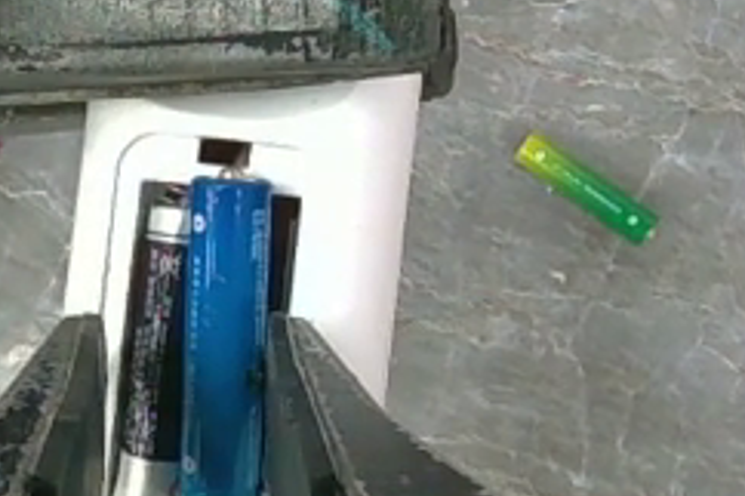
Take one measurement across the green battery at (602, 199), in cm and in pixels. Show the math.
Physical size ~ 4.2 cm
Edges: (525, 145), (651, 233)
Size in the image = sqrt((651 - 525)**2 + (233 - 145)**2) = 154 px
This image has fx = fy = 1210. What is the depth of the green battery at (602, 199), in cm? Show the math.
Distance = focal length * physical size / size in the image = 1210 * 4.2 / 154 = 33.0 cm
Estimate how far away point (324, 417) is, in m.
0.11
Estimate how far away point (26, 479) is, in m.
0.10
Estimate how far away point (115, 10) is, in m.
0.15
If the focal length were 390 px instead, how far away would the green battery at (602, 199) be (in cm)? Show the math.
Distance = focal length * physical size / size in the image = 390 * 4.2 / 154 = 10.6 cm
